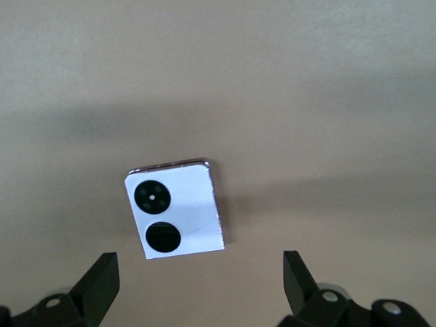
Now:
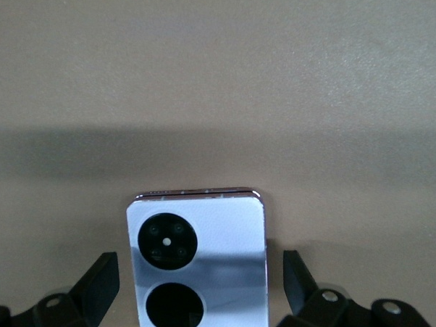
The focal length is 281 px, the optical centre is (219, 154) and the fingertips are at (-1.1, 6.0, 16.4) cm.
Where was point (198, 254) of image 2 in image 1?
[172, 203]
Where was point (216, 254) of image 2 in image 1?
[183, 202]
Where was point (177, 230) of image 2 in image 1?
[157, 189]
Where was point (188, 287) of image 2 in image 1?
[169, 223]
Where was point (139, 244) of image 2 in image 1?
[135, 201]
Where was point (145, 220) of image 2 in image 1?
[136, 185]
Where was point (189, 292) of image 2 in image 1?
[170, 226]
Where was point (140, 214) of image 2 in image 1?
[133, 183]
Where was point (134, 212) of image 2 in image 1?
[129, 181]
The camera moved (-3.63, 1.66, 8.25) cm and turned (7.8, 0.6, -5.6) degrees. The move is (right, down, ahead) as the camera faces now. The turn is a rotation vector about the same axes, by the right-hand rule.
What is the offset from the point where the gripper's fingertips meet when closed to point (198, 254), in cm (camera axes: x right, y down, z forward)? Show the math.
Same point in image 1: (172, 203)
Lens distortion: small
Without the rotation = (172, 203) rotated by (-7.8, -0.6, 5.6) degrees = (161, 238)
Parallax in x = 161 − 198 = -37 px
Pixels from centre = 161 − 219 = -58 px
Depth = (focal length × move right − pixels from centre × move ahead) / parallax = (281 × (-3.63) − (-58) × 8.25) / (-37) = (-1020.03 − (-478.5)) / (-37) = -541.53 / (-37) = 14.6 cm
Right of the camera = (x − centre x) × depth / focal length = (198 − 219) × 14.6 / 281 = -1.1 cm
Down from the camera = (y − centre y) × depth / focal length = (254 − 154) × 14.6 / 281 = 5.2 cm
Offset = (right, down, depth) − fingertips = (-1.1, 5.2, 14.6) − (-1.1, 6.0, 16.4) = (0.0, -0.8, -1.8) cm
Between the fingers? yes
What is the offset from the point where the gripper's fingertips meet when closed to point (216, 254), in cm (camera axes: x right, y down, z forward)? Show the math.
Same point in image 1: (183, 202)
Lens distortion: small
Without the rotation = (183, 202) rotated by (-7.8, -0.6, 5.6) degrees = (172, 239)
Parallax in x = 172 − 216 = -44 px
Pixels from centre = 172 − 219 = -47 px
Depth = (focal length × move right − pixels from centre × move ahead) / parallax = (281 × (-3.63) − (-47) × 8.25) / (-44) = (-1020.03 − (-387.75)) / (-44) = -632.28 / (-44) = 14.4 cm
Right of the camera = (x − centre x) × depth / focal length = (216 − 219) × 14.4 / 281 = -0.2 cm
Down from the camera = (y − centre y) × depth / focal length = (254 − 154) × 14.4 / 281 = 5.1 cm
Offset = (right, down, depth) − fingertips = (-0.2, 5.1, 14.4) − (-1.1, 6.0, 16.4) = (0.9, -0.9, -2.0) cm
Between the fingers? maybe
